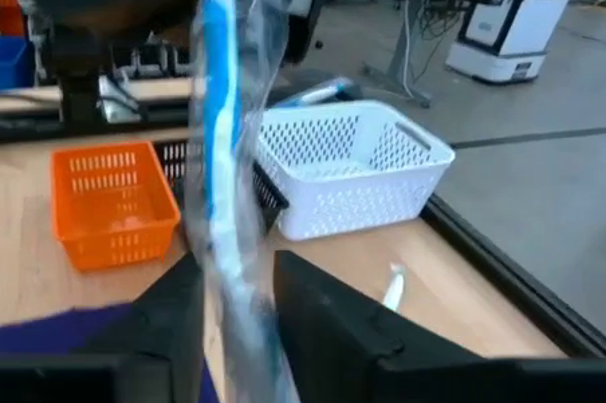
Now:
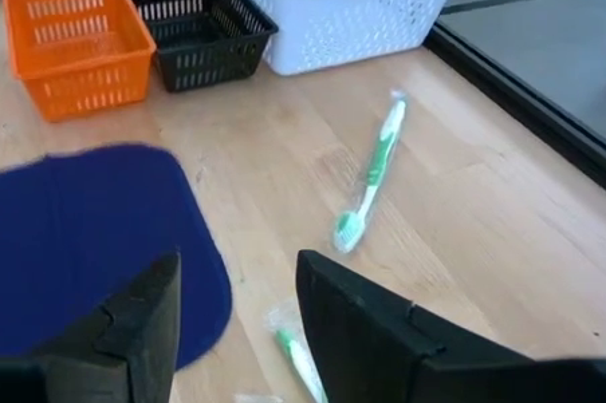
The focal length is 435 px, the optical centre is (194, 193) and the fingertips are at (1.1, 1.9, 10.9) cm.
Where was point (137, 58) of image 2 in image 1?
[163, 227]
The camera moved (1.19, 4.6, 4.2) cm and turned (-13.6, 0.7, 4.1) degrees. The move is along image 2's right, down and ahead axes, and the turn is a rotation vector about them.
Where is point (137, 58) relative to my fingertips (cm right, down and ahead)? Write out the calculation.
Match in image 1: (163, 227)
Lens distortion: small
Corrected for the turn = (163, 227) rotated by (13.6, -0.7, -4.1) degrees = (156, 126)
Disparity in y = 126 - 58 = 68 px
Pixels from centre = 126 - 193 = -67 px
Depth = (focal length × move down - pixels from centre × move ahead) / disparity = (435 × 4.6 - (-67) × 4.2) / 68 = (2001 - (-281.4)) / 68 = 2282.4 / 68 = 33.6 cm
Right of the camera ≈ -4.5 cm
Down from the camera ≈ -10.5 cm
Offset = (right, down, depth) - fingertips = (-4.5, -10.5, 33.6) - (1.1, 1.9, 10.9) = (-5.6, -12.4, 22.7) cm
Between the fingers? no
